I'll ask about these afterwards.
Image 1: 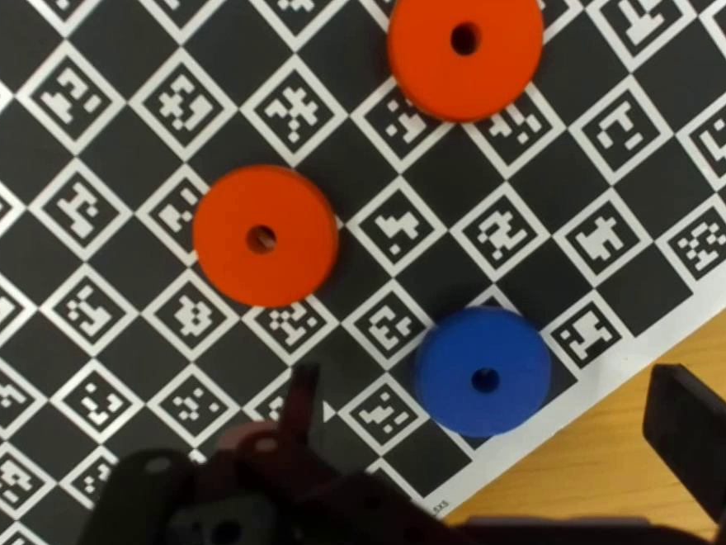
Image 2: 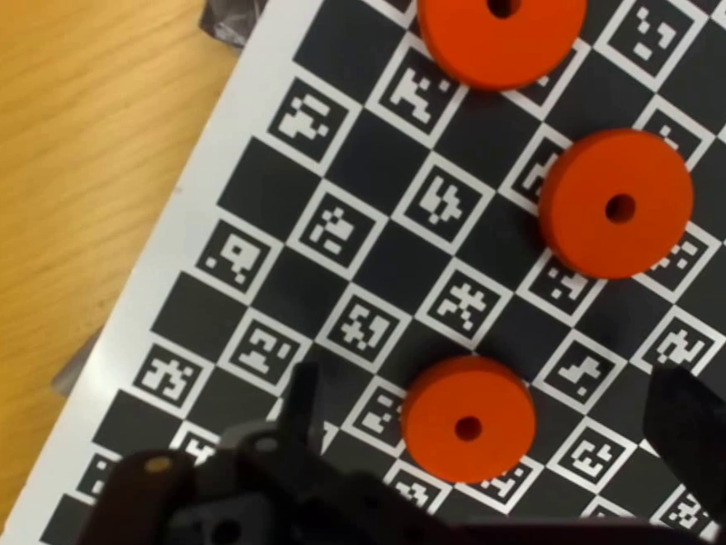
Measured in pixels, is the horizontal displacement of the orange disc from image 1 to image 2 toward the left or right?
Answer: right
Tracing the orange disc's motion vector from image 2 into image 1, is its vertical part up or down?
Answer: up
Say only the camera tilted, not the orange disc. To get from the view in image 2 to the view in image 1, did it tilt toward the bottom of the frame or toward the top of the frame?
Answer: toward the bottom of the frame
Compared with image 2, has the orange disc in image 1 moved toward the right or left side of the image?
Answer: left
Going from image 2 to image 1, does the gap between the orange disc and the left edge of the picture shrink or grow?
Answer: shrink
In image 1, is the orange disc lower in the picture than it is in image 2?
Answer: no
